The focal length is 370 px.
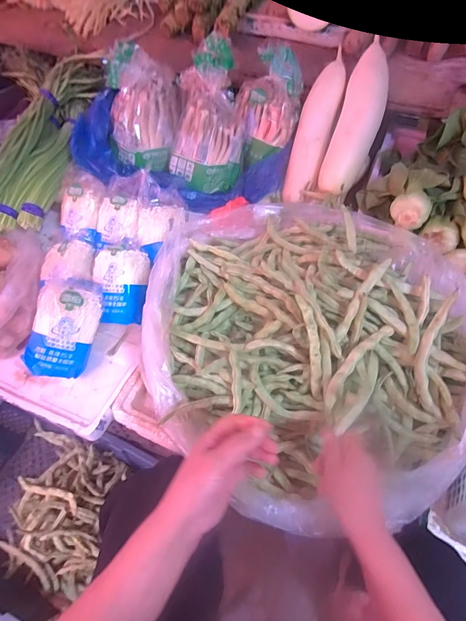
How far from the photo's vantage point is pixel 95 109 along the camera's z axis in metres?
0.793

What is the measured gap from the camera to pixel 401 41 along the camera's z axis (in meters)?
0.830

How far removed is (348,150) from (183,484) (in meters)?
0.616

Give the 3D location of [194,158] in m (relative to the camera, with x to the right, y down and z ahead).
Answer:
(-0.079, -0.314, 0.754)

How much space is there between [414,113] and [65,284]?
2.553 ft

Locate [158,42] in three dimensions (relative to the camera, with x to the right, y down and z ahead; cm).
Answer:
(-18.1, -64.8, 88.1)

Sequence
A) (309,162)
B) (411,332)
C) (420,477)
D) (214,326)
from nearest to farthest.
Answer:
1. (420,477)
2. (411,332)
3. (214,326)
4. (309,162)

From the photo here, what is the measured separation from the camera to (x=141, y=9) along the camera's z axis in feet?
3.175

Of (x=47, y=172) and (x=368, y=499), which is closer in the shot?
(x=368, y=499)

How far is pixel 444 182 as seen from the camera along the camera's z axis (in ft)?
2.071

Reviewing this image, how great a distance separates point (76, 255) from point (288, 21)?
752mm

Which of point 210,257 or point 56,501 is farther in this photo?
point 56,501

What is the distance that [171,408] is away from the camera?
1.736 feet

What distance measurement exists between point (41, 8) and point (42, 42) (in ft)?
0.496

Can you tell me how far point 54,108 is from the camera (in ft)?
2.769

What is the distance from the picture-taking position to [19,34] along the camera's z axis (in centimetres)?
99.6

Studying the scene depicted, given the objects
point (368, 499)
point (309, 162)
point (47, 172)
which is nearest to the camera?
point (368, 499)

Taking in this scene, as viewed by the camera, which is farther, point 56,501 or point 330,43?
point 330,43

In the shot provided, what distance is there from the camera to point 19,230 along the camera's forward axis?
0.756 metres

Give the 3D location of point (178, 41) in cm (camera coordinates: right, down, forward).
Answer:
(-13.3, -65.4, 88.7)

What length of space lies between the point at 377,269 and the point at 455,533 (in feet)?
1.239

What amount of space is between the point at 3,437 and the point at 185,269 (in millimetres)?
671

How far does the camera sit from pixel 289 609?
781 millimetres
